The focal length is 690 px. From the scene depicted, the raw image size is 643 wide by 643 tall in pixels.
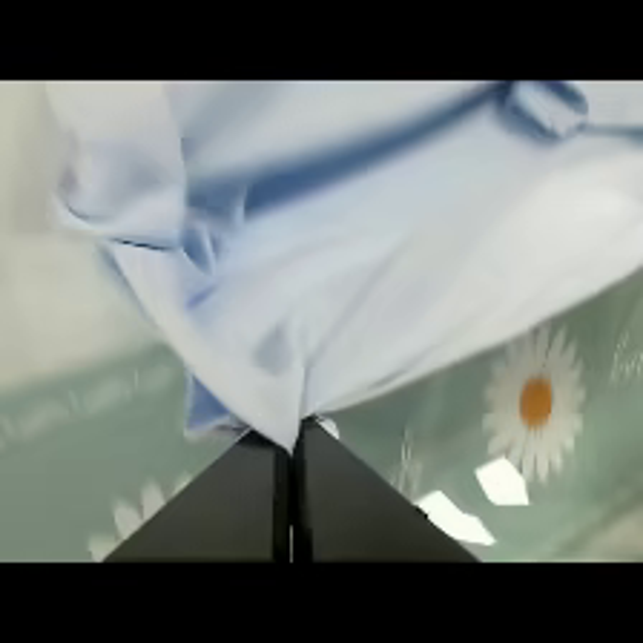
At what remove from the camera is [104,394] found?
359mm

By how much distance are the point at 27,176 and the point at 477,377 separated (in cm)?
33.3

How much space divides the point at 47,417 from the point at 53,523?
0.187 ft

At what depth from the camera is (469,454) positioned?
0.51 meters

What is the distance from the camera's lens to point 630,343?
59.8cm

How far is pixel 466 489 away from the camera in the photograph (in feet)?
1.66

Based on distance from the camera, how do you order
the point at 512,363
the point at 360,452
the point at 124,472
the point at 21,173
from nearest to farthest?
the point at 21,173
the point at 124,472
the point at 360,452
the point at 512,363

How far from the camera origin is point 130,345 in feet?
1.19

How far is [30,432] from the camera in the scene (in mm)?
343

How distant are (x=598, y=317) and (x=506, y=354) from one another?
0.11 meters

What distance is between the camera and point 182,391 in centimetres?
38.1

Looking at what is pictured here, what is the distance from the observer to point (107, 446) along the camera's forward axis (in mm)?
365

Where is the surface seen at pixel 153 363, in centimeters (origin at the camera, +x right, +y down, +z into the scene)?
(-7.8, 1.6, 37.0)

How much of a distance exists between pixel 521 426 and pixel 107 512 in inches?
12.61

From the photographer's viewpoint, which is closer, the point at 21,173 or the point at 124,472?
the point at 21,173

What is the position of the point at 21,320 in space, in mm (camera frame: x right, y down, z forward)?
(-133, -6, 330)

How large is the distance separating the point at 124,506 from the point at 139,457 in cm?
2.8

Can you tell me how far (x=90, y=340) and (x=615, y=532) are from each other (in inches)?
19.21

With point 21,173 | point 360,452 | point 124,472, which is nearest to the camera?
point 21,173

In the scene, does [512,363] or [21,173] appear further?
[512,363]

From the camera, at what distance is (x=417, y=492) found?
483mm

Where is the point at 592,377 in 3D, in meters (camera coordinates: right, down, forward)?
(0.244, 0.037, 0.575)
